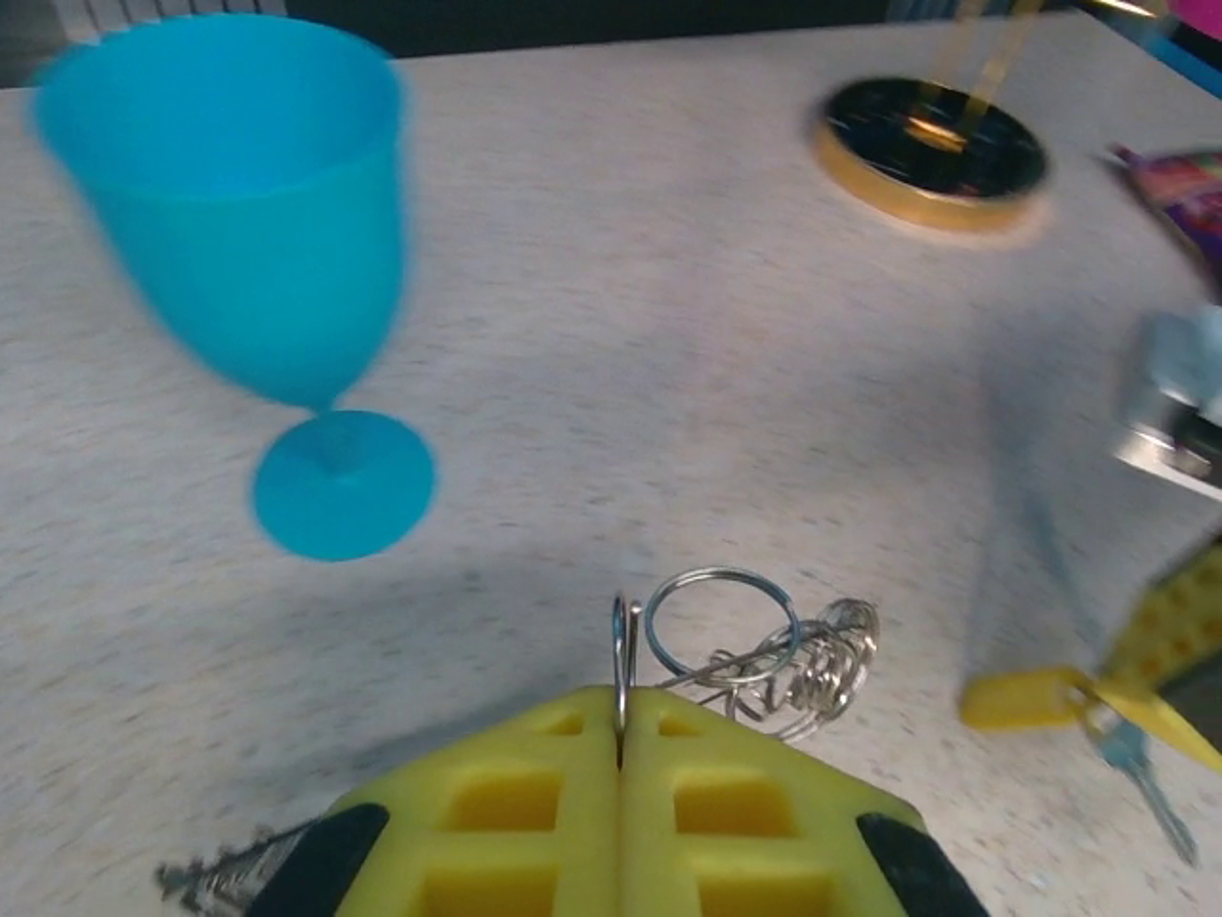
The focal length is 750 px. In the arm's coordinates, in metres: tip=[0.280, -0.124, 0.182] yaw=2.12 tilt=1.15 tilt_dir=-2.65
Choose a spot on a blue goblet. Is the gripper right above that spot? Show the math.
Blue goblet: at (226, 144)
Spot straight below the gripper: (550, 913)
Gap right in the image ≈ -0.108 m
Gap up in the image ≈ 0.160 m
Image right, in the arm's axes = (cos(yaw), sin(yaw)) = (cos(2.12), sin(2.12)) = (-0.522, 0.853)
Image up, in the arm's axes = (-sin(yaw), cos(yaw)) = (-0.853, -0.522)
Move = gap right * image right + gap up * image up = -0.108 * (-0.522, 0.853) + 0.160 * (-0.853, -0.522) = (-0.080, -0.176) m
Goal = tip + move = (0.280, -0.124) + (-0.080, -0.176) = (0.200, -0.300) m
Length of the move = sqrt((-0.080)^2 + (-0.176)^2) = 0.193 m
Lined up (within 0.02 m)? 0.193 >= 0.02, so no
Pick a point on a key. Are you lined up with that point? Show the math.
Key: at (1121, 744)
Spot straight below the gripper: (550, 913)
Gap right in the image ≈ 0.185 m
Gap up in the image ≈ 0.050 m
Image right, in the arm's axes = (cos(yaw), sin(yaw)) = (cos(2.12), sin(2.12)) = (-0.522, 0.853)
Image up, in the arm's axes = (-sin(yaw), cos(yaw)) = (-0.853, -0.522)
Move = gap right * image right + gap up * image up = 0.185 * (-0.522, 0.853) + 0.050 * (-0.853, -0.522) = (-0.139, 0.132) m
Goal = tip + move = (0.280, -0.124) + (-0.139, 0.132) = (0.141, 0.008) m
Length of the move = sqrt((-0.139)^2 + 0.132^2) = 0.192 m
Lined up (within 0.02 m)? 0.192 >= 0.02, so no
